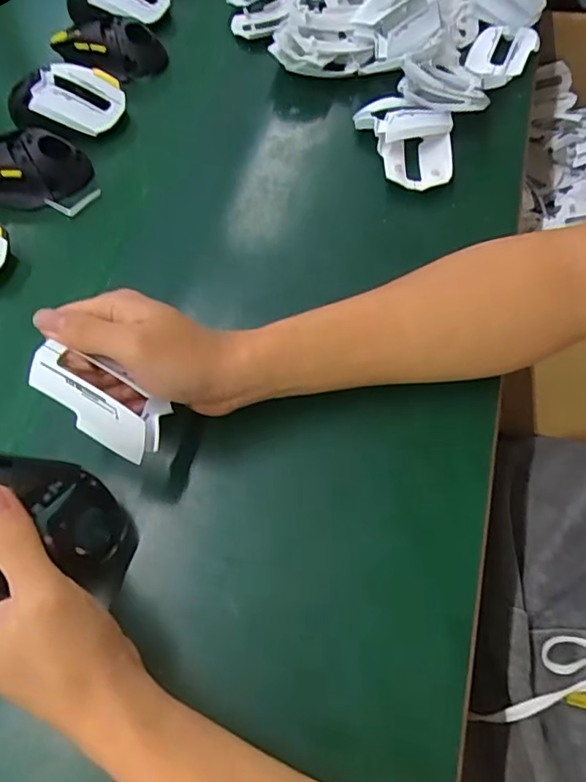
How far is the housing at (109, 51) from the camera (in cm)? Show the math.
Edges: (58, 31), (162, 72)
True size ≈ 11.3 cm
Apparent size = √((162 - 58)² + (72 - 31)²) = 112 px
Focal length ≈ 560 px
Depth = focal length × true size / apparent size = 560 × 11.3 / 112 = 56.5 cm
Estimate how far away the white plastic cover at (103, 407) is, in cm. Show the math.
Edges: (30, 367), (159, 438)
True size ≈ 8.3 cm
Apparent size = √((159 - 30)² + (438 - 367)²) = 147 px
Depth = focal length × true size / apparent size = 560 × 8.3 / 147 = 31.6 cm
